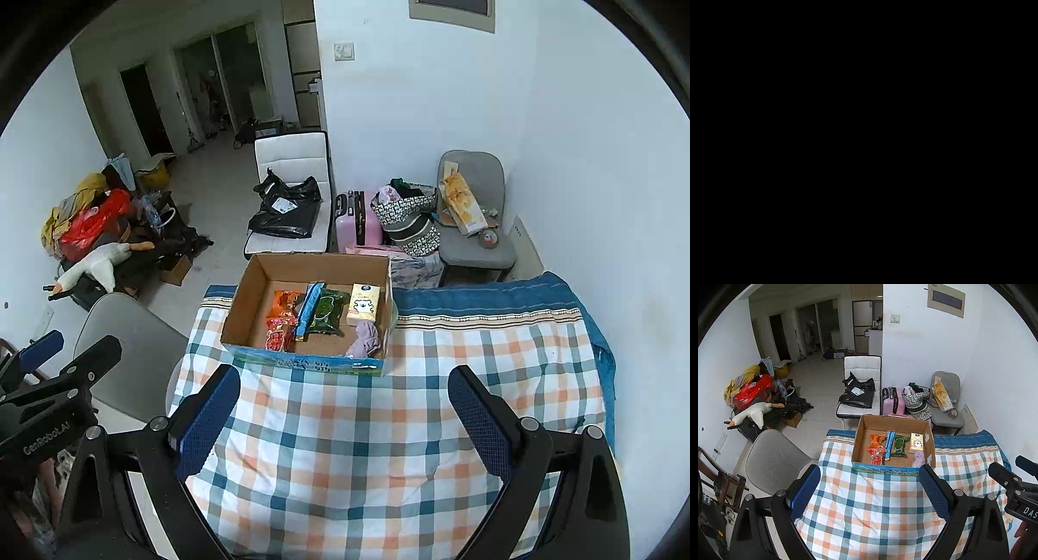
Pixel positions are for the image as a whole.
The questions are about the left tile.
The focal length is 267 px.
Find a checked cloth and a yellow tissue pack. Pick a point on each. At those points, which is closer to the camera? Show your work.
Checked cloth: at (366, 453), depth ≈ 43.2 cm
Yellow tissue pack: at (365, 303), depth ≈ 57.8 cm
Compare the depths: 43.2 < 57.8
Closer: checked cloth
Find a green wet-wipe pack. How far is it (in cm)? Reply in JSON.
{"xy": [330, 312], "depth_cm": 57.6}
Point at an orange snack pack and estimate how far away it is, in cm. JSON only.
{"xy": [282, 303], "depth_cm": 60.5}
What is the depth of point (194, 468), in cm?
6.3
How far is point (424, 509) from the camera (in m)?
0.352
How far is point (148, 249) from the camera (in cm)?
142.6
